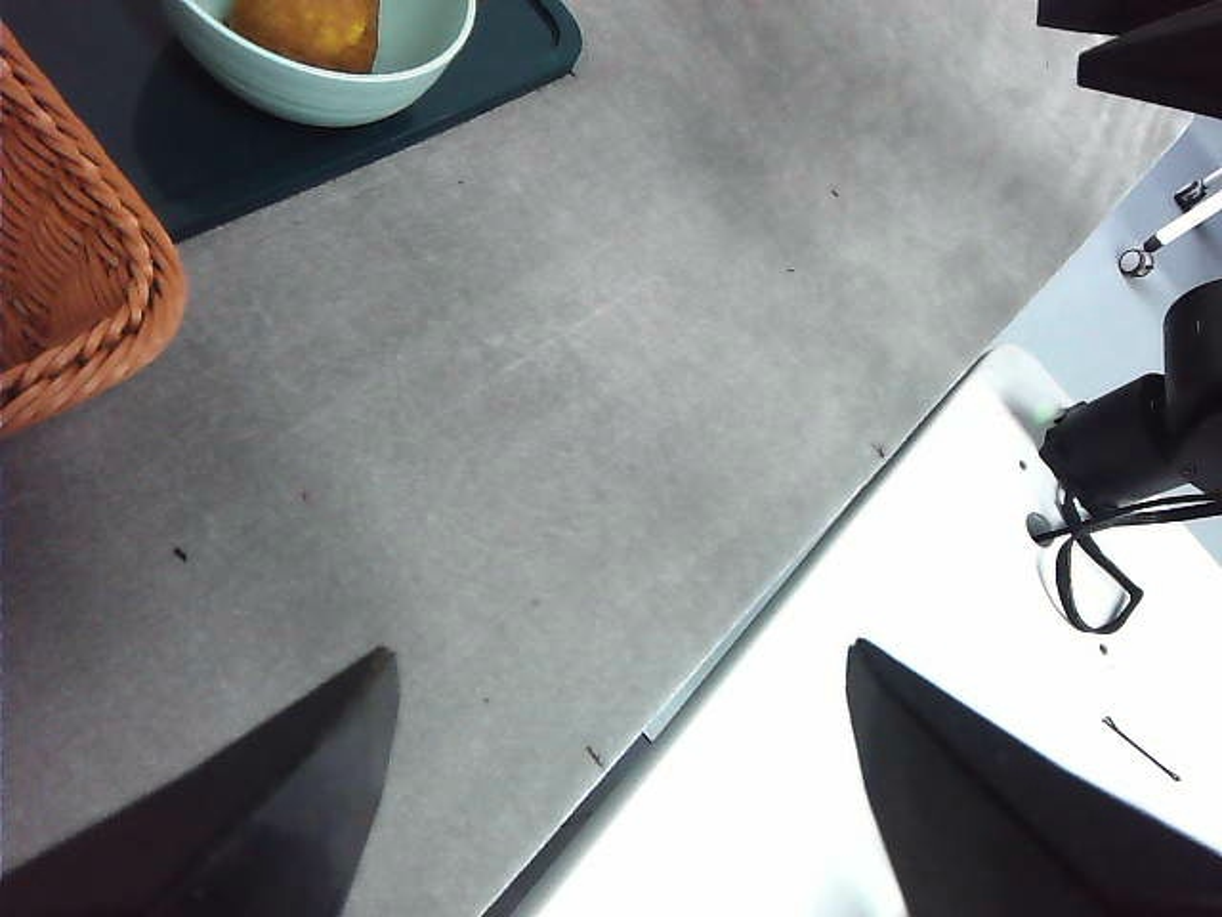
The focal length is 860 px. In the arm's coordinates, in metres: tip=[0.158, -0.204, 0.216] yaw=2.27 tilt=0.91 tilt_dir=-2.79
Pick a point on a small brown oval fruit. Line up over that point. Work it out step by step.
Small brown oval fruit: pixel (325, 33)
Spot straight below the gripper: (386, 809)
Error right in the picture: about -0.065 m
Error up in the picture: about 0.262 m
Picture right, in the arm's axes = (cos(yaw), sin(yaw)) = (cos(2.27), sin(2.27)) = (-0.644, 0.765)
Picture up, in the arm's axes = (-sin(yaw), cos(yaw)) = (-0.765, -0.644)
Move = error right * picture right + error up * picture up = -0.065 * (-0.644, 0.765) + 0.262 * (-0.765, -0.644) = (-0.159, -0.218) m
Goal = tip + move = (0.158, -0.204) + (-0.159, -0.218) = (-0.001, -0.422) m
Distance to move = sqrt((-0.159)^2 + (-0.218)^2) = 0.270 m
Already lined up (within 0.02 m)? 0.270 >= 0.02, so no
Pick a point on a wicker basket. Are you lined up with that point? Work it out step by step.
Wicker basket: pixel (90, 268)
Spot straight below the gripper: (386, 809)
Error right in the picture: about -0.113 m
Error up in the picture: about 0.139 m
Picture right, in the arm's axes = (cos(yaw), sin(yaw)) = (cos(2.27), sin(2.27)) = (-0.644, 0.765)
Picture up, in the arm's axes = (-sin(yaw), cos(yaw)) = (-0.765, -0.644)
Move = error right * picture right + error up * picture up = -0.113 * (-0.644, 0.765) + 0.139 * (-0.765, -0.644) = (-0.034, -0.176) m
Goal = tip + move = (0.158, -0.204) + (-0.034, -0.176) = (0.124, -0.380) m
Distance to move = sqrt((-0.034)^2 + (-0.176)^2) = 0.179 m
Lined up (within 0.02 m)? 0.179 >= 0.02, so no
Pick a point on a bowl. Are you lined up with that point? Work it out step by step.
Bowl: pixel (422, 33)
Spot straight below the gripper: (386, 809)
Error right in the picture: about -0.030 m (measured parallel to the ground, though from here the point appears right of the landing spot)
Error up in the picture: about 0.293 m
Picture right, in the arm's axes = (cos(yaw), sin(yaw)) = (cos(2.27), sin(2.27)) = (-0.644, 0.765)
Picture up, in the arm's axes = (-sin(yaw), cos(yaw)) = (-0.765, -0.644)
Move = error right * picture right + error up * picture up = -0.030 * (-0.644, 0.765) + 0.293 * (-0.765, -0.644) = (-0.205, -0.212) m
Goal = tip + move = (0.158, -0.204) + (-0.205, -0.212) = (-0.047, -0.416) m
Distance to move = sqrt((-0.205)^2 + (-0.212)^2) = 0.295 m
Lined up (within 0.02 m)? 0.295 >= 0.02, so no
